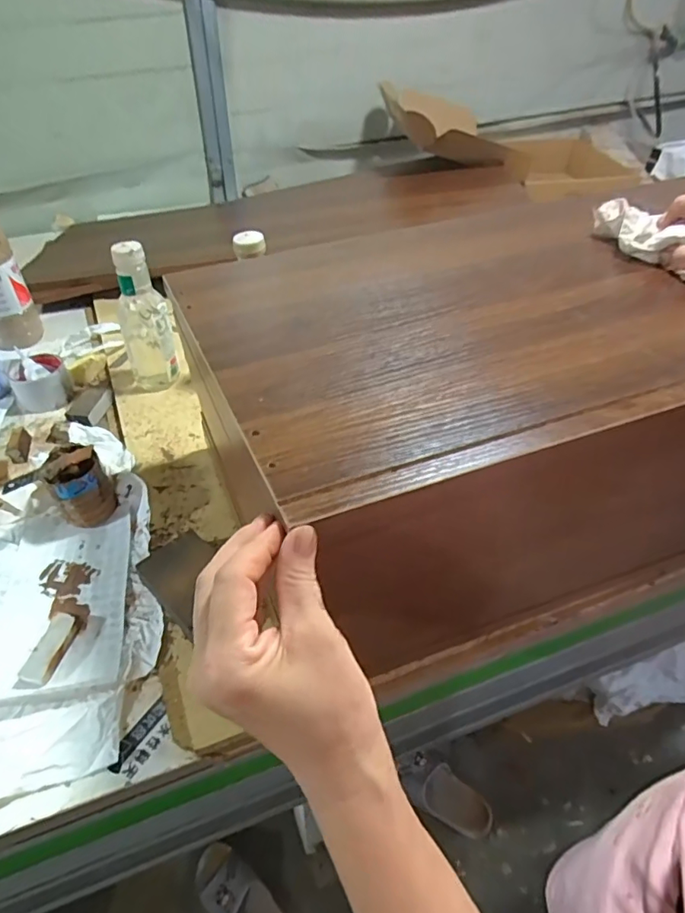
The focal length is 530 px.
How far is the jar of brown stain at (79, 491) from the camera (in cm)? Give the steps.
Edge pixels: (58, 448), (104, 524)
Real size ~ 10.2 cm
Size in pixels = sqrt((104 - 58)**2 + (524 - 448)**2) = 89 px
Distance = focal length * real size / size in pixels = 530 * 10.2 / 89 = 60.7 cm
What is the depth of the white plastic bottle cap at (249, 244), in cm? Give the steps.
Edge pixels: (232, 244), (266, 244)
Real size ~ 4.4 cm
Size in pixels = 266 - 232 = 34 px
Distance = focal length * real size / size in pixels = 530 * 4.4 / 34 = 68.6 cm
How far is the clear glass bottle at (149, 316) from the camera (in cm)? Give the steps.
Edge pixels: (124, 241), (161, 390)
Real size ~ 21.8 cm
Size in pixels = sqrt((161 - 124)**2 + (390 - 241)**2) = 154 px
Distance = focal length * real size / size in pixels = 530 * 21.8 / 154 = 75.0 cm
